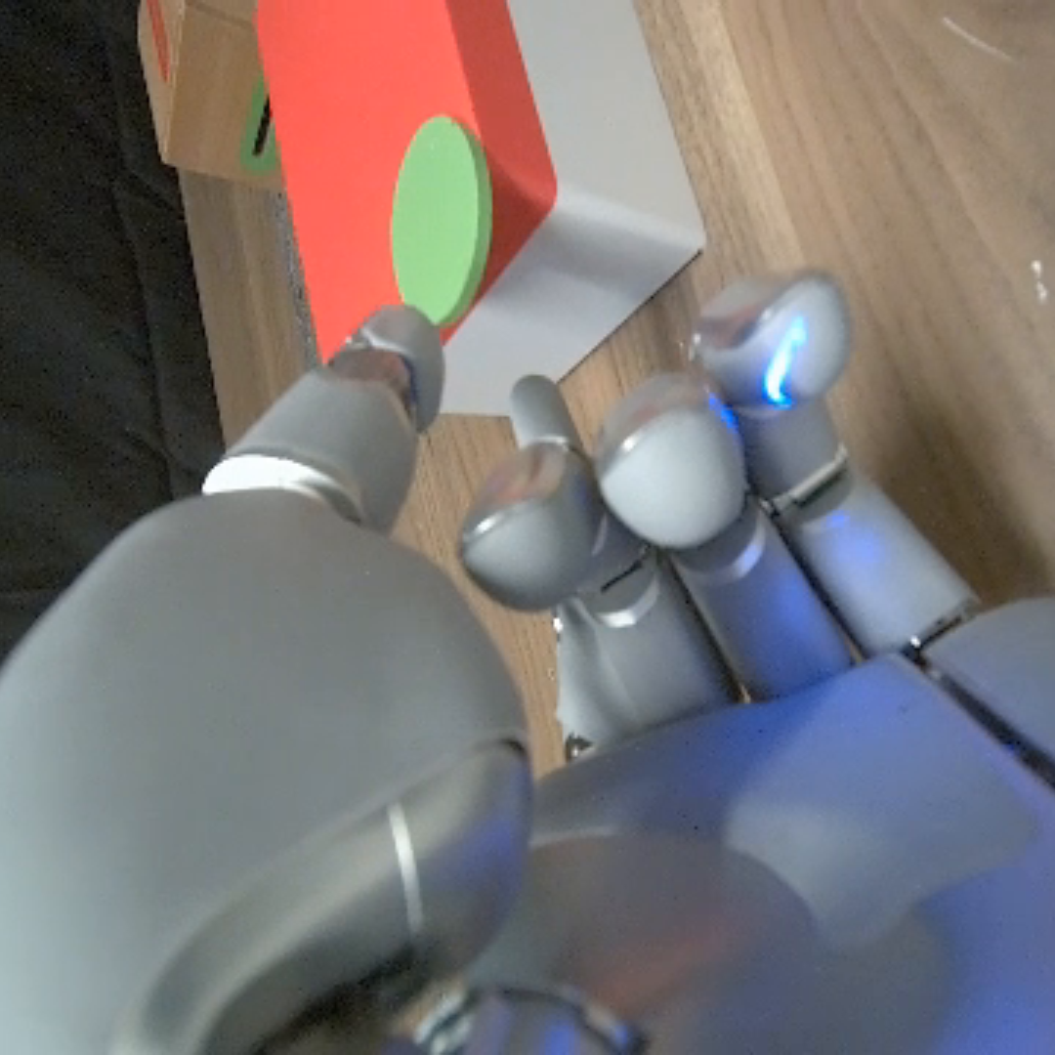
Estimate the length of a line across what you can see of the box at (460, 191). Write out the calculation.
Real size ~ 13.6 cm
Endpoints: (295, 222), (678, 152)
Apparent size = sqrt((678 - 295)**2 + (222 - 152)**2) = 389 px
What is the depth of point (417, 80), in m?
0.17
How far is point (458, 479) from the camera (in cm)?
32.8
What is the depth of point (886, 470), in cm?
16.9
